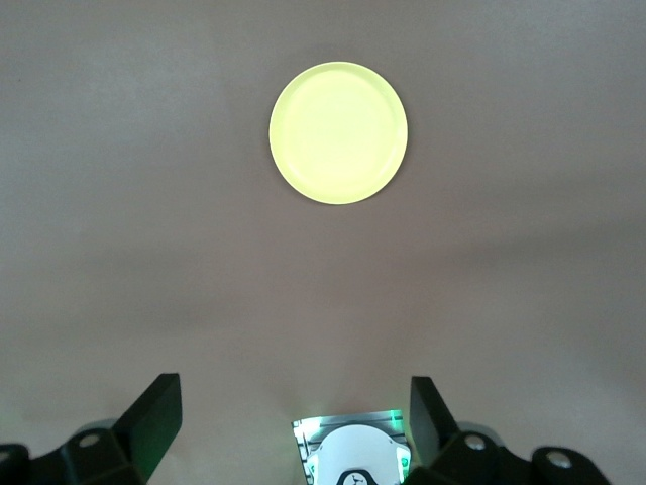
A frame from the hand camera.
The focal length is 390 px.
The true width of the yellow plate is 18.7 centimetres.
